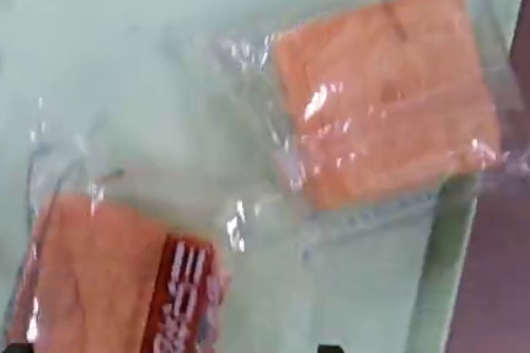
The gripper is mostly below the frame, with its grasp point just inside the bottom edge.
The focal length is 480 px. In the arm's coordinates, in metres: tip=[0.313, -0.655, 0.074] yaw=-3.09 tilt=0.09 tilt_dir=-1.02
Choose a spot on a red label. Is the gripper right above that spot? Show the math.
Red label: at (178, 306)
Going straight down, the gripper lands at: (184, 332)
Error right in the picture ~ -0.001 m
Error up in the picture ~ 0.010 m
Picture right, in the arm's axes = (cos(yaw), sin(yaw)) = (cos(-3.09), sin(-3.09)) = (-0.999, -0.052)
Picture up, in the arm's axes = (-sin(yaw), cos(yaw)) = (0.052, -0.999)
Move = error right * picture right + error up * picture up = -0.001 * (-0.999, -0.052) + 0.010 * (0.052, -0.999) = (0.002, -0.010) m
Target = tip + move = (0.313, -0.655) + (0.002, -0.010) = (0.315, -0.665) m
Length of the move = sqrt(0.002**2 + (-0.010)**2) = 0.010 m
Lined up (within 0.02 m)? 0.010 < 0.02, so yes
